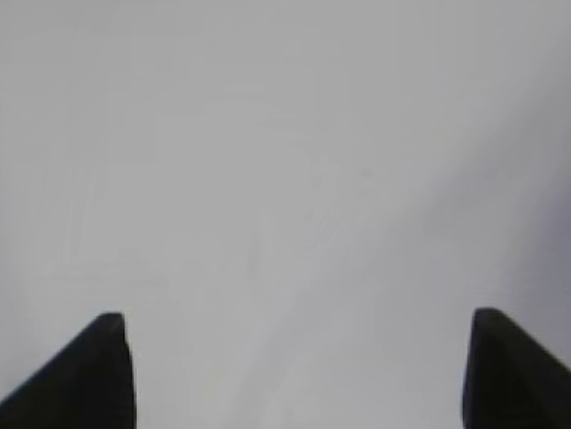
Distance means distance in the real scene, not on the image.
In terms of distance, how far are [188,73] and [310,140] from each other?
0.184 feet

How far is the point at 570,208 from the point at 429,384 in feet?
0.340

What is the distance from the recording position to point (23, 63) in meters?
0.277

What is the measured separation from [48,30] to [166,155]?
63mm

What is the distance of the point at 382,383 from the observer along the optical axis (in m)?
0.340

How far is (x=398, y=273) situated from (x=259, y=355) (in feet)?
0.235

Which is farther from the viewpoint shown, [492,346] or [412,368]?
[412,368]

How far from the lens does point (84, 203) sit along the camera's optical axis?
0.966 feet

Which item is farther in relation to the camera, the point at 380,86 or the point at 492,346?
the point at 380,86

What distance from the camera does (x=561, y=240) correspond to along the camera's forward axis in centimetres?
33.6

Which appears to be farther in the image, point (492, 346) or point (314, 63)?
point (314, 63)

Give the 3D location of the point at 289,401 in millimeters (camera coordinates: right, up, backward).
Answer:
(2, -84, -334)

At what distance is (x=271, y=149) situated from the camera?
301mm

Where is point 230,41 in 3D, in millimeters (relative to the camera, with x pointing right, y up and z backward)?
(-21, 67, -286)

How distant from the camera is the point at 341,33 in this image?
29.3cm

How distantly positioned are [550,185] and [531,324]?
0.220ft

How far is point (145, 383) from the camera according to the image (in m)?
0.320

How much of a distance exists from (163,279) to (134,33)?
99mm

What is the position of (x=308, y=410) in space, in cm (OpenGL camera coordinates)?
(1.1, -8.9, -33.7)

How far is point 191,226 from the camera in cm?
30.4

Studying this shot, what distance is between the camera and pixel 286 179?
305 mm
